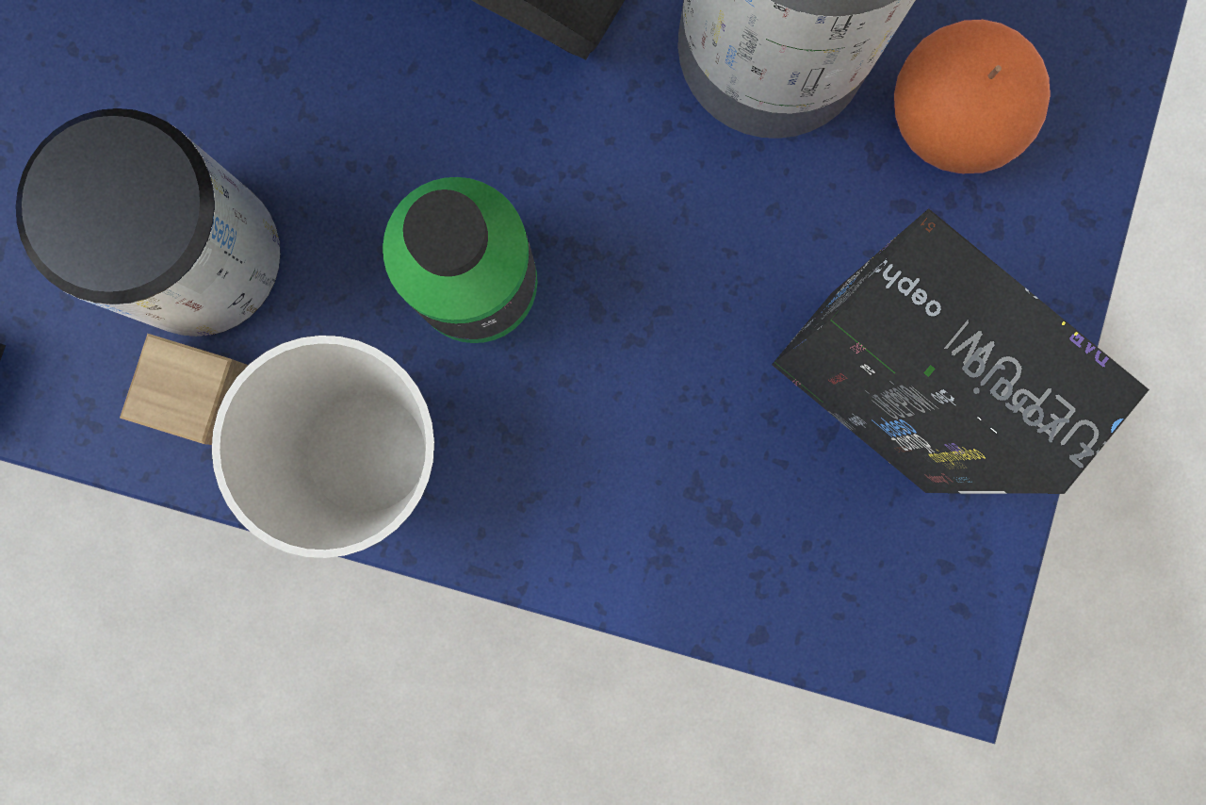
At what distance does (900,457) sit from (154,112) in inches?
14.48

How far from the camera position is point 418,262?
0.482 meters

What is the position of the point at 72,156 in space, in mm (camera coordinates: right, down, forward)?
(-197, -91, 491)

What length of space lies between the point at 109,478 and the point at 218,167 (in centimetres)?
16.1

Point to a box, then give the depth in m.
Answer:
(959,370), 0.415 m

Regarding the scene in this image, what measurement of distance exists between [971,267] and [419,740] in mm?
1043

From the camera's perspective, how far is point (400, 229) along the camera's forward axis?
19.90 inches

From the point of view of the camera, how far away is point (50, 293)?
598 millimetres

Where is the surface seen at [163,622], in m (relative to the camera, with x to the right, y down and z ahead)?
(-0.447, 0.224, 1.347)

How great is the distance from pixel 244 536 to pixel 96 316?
788 mm

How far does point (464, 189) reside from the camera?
0.508 metres

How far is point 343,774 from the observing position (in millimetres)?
1337

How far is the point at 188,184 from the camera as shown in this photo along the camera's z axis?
490 millimetres

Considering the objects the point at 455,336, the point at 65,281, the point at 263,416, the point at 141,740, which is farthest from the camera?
the point at 141,740

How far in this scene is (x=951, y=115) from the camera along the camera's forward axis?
1.801 ft

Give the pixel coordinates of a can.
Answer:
(146, 224)

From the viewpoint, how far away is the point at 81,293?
490mm

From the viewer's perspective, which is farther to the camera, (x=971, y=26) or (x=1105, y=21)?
(x=1105, y=21)

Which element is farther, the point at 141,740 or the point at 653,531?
the point at 141,740
